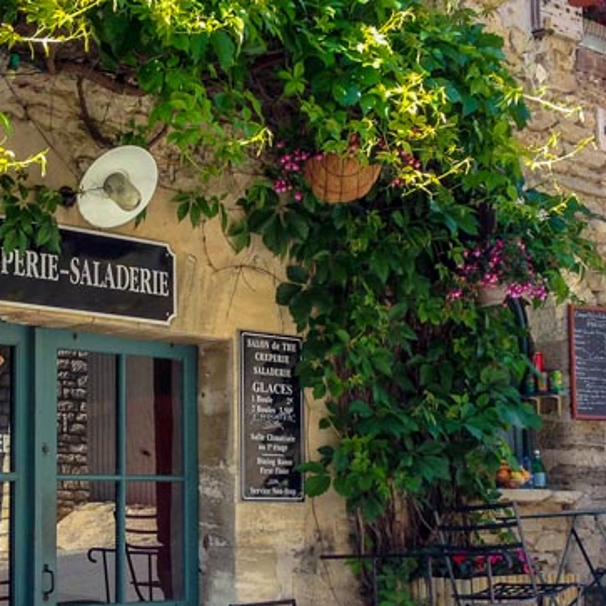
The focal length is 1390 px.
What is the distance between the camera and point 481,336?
6.26m

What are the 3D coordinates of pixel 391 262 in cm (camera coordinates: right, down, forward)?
(37, -17, 589)

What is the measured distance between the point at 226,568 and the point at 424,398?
46.4 inches

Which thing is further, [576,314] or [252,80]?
[576,314]

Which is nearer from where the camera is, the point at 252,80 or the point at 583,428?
the point at 252,80

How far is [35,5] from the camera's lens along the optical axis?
4.24 meters

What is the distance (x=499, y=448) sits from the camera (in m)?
6.20

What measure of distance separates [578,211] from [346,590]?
2167 mm

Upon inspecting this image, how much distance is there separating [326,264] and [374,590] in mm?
1409

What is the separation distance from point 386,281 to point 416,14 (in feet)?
3.72

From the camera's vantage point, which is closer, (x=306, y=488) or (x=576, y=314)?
(x=306, y=488)

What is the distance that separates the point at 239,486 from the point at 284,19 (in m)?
1.88

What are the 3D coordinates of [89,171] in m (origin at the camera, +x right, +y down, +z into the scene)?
(-0.78, -0.48, 5.17)

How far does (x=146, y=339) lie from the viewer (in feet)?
18.5

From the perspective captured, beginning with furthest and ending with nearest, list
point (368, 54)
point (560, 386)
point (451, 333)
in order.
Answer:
1. point (560, 386)
2. point (451, 333)
3. point (368, 54)

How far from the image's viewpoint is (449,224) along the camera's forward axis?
19.5ft

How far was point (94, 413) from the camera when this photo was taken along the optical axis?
5.47 meters

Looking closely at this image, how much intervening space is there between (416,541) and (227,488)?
1.01 metres

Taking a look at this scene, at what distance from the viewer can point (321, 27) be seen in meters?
5.00

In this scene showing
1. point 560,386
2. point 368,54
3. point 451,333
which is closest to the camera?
point 368,54

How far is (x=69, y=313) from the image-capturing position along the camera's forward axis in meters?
5.17

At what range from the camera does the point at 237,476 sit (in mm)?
5649

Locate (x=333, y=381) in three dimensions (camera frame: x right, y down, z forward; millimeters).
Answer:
(127, 333, 5887)
